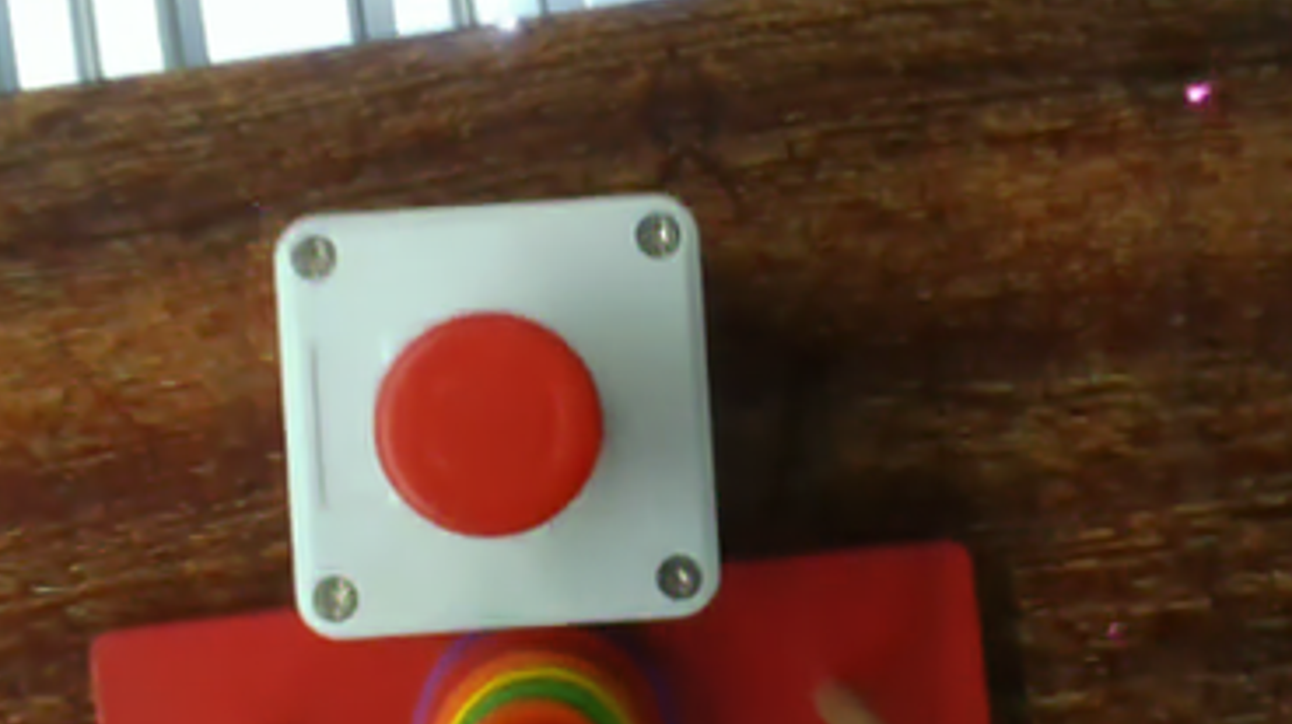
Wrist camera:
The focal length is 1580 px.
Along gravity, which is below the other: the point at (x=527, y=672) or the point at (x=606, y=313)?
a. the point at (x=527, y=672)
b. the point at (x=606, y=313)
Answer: a
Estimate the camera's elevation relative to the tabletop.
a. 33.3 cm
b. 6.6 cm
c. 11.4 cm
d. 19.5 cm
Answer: a
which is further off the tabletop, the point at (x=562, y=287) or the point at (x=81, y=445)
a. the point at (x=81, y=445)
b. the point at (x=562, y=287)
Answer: b
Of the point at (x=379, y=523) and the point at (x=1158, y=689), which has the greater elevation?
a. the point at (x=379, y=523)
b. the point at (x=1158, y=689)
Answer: a
